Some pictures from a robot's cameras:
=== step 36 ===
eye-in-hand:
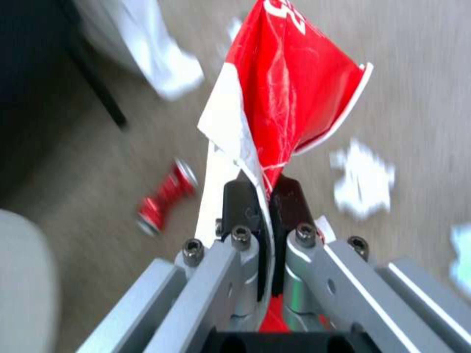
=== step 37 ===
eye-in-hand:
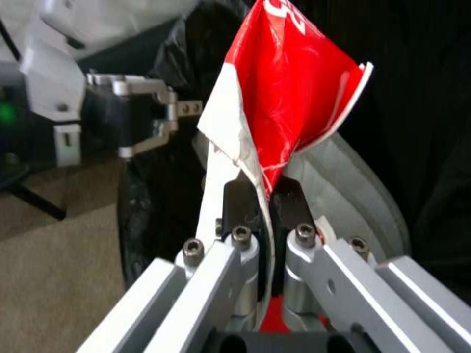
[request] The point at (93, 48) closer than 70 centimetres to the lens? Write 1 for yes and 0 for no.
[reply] 1
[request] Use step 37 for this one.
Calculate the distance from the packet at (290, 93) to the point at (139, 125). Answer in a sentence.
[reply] My estimate is 12.7 centimetres.
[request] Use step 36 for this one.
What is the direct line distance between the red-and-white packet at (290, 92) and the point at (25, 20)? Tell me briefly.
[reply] Somewhere around 45.2 centimetres.
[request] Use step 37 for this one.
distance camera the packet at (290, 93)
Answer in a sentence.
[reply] I'd estimate 11.2 centimetres.
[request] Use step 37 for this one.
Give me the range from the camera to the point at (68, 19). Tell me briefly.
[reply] 31.8 centimetres, roughly.
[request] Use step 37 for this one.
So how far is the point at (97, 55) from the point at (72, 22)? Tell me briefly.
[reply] Just about 4.5 centimetres.
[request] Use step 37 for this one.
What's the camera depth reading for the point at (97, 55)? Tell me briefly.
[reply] 36.2 centimetres.
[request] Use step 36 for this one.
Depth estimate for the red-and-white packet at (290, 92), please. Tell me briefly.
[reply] Looks like 10.7 centimetres.
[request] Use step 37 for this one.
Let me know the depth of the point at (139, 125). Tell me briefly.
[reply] About 18.8 centimetres.
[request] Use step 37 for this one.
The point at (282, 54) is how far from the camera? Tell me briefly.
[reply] 11.1 centimetres or so.
